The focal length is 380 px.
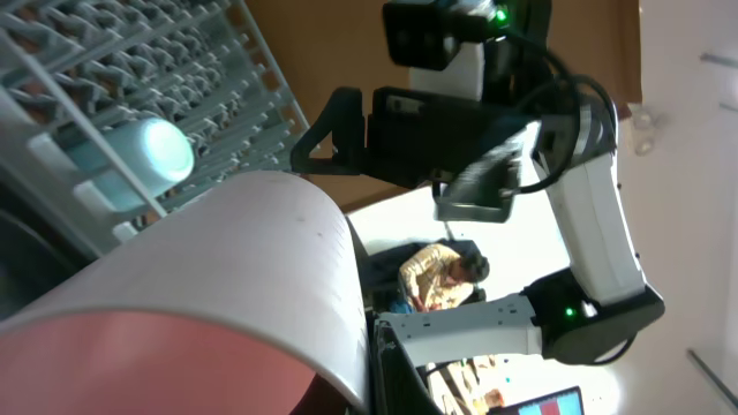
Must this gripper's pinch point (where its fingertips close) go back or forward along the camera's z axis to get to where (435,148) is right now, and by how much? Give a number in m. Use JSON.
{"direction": "forward", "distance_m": 0.164}

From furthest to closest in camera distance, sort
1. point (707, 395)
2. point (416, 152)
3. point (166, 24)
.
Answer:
1. point (707, 395)
2. point (166, 24)
3. point (416, 152)

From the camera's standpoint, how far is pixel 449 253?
106.72 inches

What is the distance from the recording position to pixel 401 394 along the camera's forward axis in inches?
2.37

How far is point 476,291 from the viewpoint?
109.29 inches

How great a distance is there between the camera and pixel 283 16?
764 millimetres

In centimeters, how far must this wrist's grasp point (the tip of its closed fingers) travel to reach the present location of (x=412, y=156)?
19.4

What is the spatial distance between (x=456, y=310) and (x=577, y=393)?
4.235 feet

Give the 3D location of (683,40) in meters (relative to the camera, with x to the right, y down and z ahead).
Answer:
(1.933, -1.034, 2.283)

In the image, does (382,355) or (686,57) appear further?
(686,57)

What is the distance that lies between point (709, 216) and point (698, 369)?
1804 mm

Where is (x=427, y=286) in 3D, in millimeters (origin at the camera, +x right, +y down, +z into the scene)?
(415, 559, 2695)

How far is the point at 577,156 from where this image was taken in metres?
0.32

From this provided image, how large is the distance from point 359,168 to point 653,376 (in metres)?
4.75

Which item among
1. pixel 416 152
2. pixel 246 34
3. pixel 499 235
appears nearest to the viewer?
pixel 416 152

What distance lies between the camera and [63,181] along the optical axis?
265 millimetres

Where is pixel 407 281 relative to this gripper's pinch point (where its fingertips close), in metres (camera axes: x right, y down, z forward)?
(0.274, 0.490, 2.591)

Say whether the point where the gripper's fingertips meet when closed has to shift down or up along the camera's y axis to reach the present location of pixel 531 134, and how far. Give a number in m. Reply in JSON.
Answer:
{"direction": "up", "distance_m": 0.077}

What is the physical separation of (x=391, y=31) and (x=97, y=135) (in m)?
0.21

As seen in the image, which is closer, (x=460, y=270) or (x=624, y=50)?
(x=624, y=50)

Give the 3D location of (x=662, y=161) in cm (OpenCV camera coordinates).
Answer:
(211.6, -33.8, 267.5)

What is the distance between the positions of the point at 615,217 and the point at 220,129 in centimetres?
53.4

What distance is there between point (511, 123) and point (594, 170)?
0.572ft

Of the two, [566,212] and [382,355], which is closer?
[382,355]

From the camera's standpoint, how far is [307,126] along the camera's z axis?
0.75 meters

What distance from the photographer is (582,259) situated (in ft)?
1.27

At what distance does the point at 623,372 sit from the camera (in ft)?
12.18
